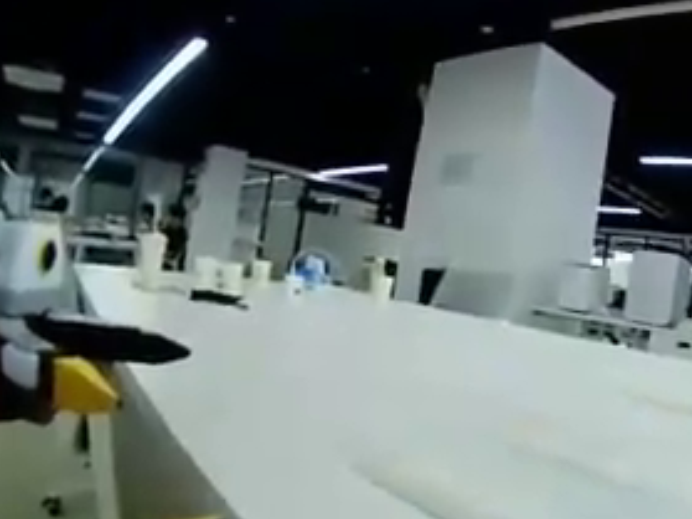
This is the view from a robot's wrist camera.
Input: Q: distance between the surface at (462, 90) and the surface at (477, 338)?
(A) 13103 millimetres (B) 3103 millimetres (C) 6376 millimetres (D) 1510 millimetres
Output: B
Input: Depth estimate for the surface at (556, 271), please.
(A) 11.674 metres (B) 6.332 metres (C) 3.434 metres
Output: C
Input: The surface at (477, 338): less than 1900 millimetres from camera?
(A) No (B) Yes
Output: B
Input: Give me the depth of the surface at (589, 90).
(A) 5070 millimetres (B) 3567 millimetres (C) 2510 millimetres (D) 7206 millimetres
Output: B
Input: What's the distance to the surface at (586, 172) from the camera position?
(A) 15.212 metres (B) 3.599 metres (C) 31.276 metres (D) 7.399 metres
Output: B
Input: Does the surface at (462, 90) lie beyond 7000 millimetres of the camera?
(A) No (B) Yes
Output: A
